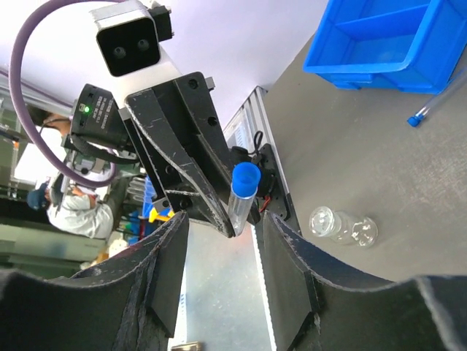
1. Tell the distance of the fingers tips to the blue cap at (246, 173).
1.3 inches.
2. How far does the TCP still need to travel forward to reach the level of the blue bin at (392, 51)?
The blue bin at (392, 51) is 13.6 inches ahead.
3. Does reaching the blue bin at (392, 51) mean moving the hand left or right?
Right for the blue bin at (392, 51).
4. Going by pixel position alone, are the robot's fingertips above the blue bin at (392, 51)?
No.
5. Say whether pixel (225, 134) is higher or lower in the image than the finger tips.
In the image, pixel (225, 134) appears higher than the finger tips.
